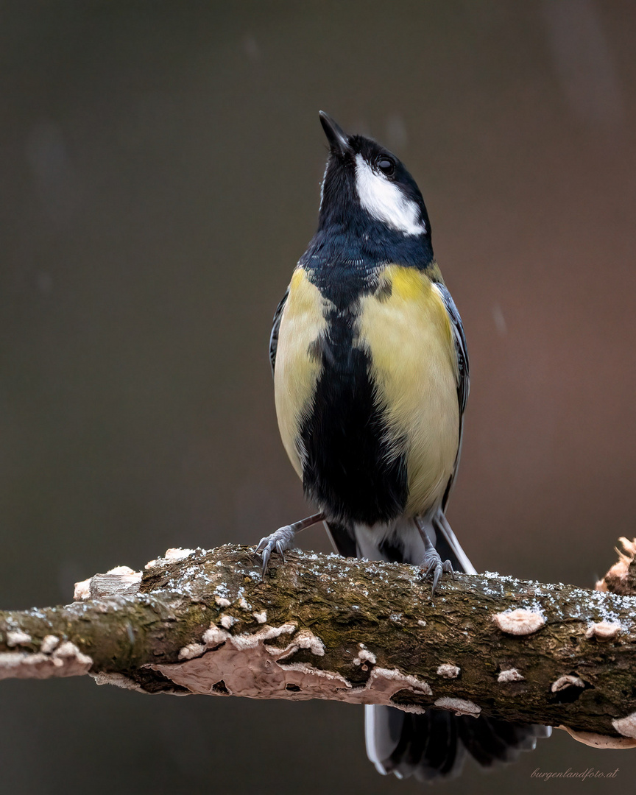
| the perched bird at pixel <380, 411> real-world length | 133 mm |
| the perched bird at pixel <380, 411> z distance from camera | 220 mm |
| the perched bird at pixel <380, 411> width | 37 mm |
